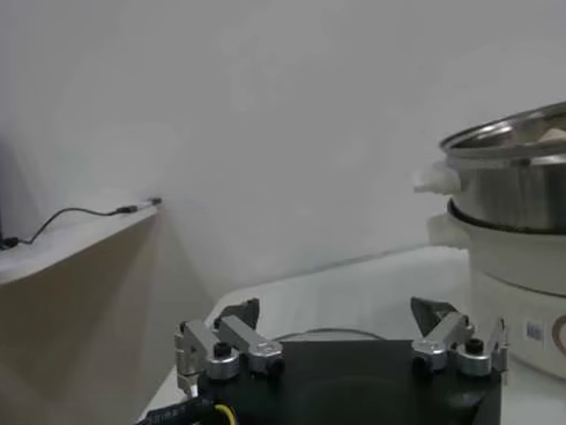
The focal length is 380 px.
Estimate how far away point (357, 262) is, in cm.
74.2
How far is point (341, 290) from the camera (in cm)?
63.9
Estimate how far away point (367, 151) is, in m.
0.702
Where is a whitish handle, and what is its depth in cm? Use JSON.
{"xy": [437, 177], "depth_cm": 37.8}
